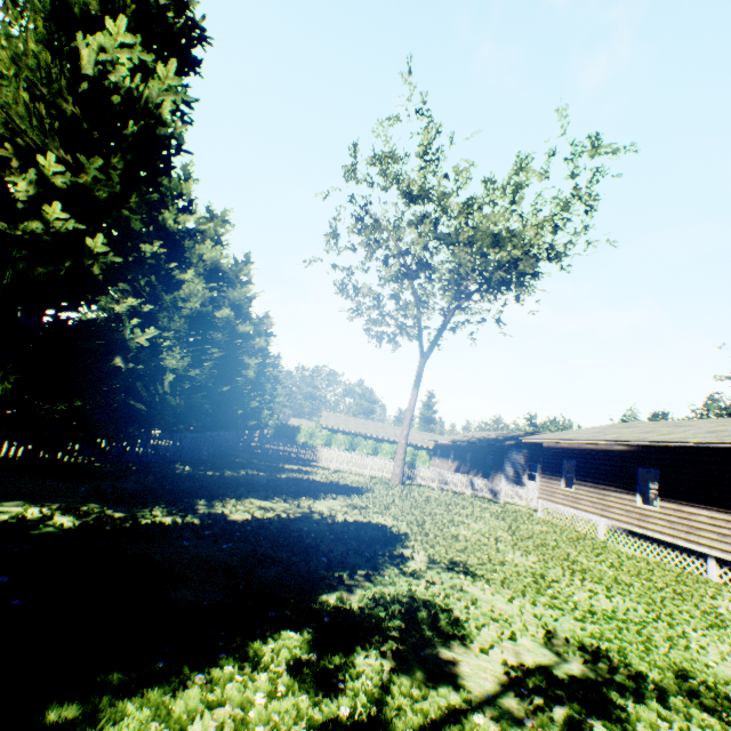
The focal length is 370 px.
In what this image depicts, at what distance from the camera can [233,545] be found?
20.8 feet

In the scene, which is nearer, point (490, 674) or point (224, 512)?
point (490, 674)

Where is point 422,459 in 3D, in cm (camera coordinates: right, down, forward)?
(796, 1327, 5147)

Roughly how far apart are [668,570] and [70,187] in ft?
63.5

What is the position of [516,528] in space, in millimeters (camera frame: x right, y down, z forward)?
(6185, 6652, 14938)

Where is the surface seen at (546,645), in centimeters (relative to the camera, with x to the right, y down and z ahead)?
(252, 390, 508)

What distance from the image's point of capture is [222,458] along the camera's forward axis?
17.9m

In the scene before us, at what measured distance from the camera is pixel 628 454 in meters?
16.4

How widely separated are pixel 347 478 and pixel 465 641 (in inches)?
691

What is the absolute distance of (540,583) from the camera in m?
8.00

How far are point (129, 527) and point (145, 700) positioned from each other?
4368 mm

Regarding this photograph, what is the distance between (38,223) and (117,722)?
7.79 m

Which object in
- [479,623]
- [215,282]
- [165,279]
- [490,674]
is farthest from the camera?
[215,282]

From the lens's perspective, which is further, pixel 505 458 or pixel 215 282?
pixel 505 458

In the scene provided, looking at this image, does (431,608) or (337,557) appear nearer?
(431,608)

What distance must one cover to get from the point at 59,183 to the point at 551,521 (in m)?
24.2

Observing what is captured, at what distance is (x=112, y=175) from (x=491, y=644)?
10.2m

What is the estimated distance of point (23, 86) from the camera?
6148 mm

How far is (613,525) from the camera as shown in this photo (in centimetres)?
1645

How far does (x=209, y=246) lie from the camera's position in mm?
17719

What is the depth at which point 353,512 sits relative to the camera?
11586 mm

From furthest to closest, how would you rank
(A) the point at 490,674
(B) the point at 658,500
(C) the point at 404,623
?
1. (B) the point at 658,500
2. (C) the point at 404,623
3. (A) the point at 490,674

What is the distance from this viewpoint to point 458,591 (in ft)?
21.3
